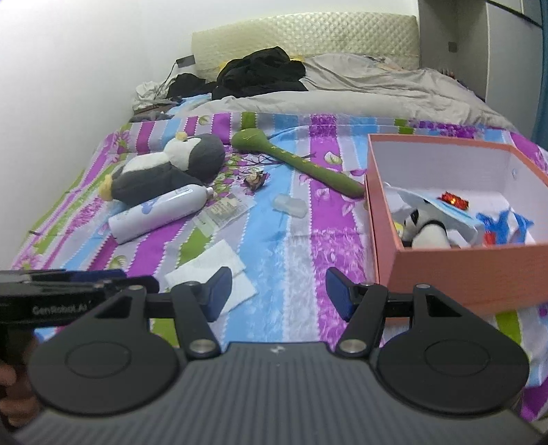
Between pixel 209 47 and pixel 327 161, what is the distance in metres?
1.748

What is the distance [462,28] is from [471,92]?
979mm

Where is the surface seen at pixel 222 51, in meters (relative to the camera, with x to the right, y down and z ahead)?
(-0.408, -1.322, 1.643)

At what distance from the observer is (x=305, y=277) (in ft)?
1.117

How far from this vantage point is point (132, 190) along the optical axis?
0.478m

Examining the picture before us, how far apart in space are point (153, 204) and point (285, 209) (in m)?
0.259

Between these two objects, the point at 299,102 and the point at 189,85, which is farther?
the point at 189,85

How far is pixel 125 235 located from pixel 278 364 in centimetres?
48.5

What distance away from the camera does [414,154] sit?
1.373ft

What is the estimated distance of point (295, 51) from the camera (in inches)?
63.60

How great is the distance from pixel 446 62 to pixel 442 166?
1.930m

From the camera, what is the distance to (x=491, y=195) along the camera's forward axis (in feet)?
1.308

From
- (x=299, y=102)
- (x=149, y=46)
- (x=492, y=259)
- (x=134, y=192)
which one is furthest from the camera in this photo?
(x=149, y=46)

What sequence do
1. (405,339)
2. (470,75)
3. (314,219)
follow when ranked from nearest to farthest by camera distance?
(405,339)
(314,219)
(470,75)

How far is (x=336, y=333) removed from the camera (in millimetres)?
265

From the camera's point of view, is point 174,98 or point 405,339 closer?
point 405,339

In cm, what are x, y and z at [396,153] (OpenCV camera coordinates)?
(22.8, -12.6, 42.8)

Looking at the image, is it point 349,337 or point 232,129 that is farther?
point 232,129

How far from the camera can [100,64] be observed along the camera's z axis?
1.159m

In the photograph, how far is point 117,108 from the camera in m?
1.437

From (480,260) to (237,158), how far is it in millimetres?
579

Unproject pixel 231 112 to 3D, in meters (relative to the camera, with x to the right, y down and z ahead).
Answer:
(-0.140, -0.355, 0.768)

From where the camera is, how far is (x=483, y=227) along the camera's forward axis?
0.247 m
